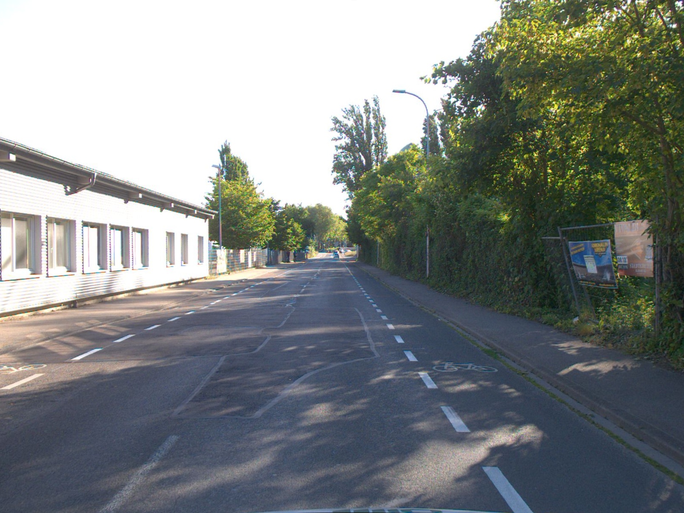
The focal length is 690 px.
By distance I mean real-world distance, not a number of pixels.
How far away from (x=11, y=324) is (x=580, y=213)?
42.6ft

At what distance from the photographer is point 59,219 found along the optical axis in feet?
61.1

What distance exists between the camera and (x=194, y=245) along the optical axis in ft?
118

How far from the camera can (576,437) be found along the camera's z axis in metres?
6.04

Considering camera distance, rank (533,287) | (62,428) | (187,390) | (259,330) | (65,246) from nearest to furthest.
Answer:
(62,428) < (187,390) < (259,330) < (533,287) < (65,246)

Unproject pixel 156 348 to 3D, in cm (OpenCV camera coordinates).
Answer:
(-311, 147, 1161)

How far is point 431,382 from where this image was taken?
8576mm

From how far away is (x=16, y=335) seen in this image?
1379 centimetres

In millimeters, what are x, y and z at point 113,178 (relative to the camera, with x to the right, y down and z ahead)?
(-7103, -2307, 21495)

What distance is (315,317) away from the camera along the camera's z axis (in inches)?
647

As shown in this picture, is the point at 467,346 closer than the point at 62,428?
No

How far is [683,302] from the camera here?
9.12 m

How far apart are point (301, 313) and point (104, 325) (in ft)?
15.6

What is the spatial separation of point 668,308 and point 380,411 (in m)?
4.96

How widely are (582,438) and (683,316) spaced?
403 centimetres

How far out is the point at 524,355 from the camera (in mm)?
10374

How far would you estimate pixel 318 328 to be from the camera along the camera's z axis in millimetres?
14350

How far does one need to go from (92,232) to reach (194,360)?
1281cm

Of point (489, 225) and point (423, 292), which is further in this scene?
point (423, 292)

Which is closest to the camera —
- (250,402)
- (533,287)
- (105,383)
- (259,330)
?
(250,402)

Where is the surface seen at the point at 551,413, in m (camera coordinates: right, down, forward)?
(2.12, 1.52, 6.98)

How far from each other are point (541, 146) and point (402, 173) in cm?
2944

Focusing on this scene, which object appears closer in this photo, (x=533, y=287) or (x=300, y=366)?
(x=300, y=366)
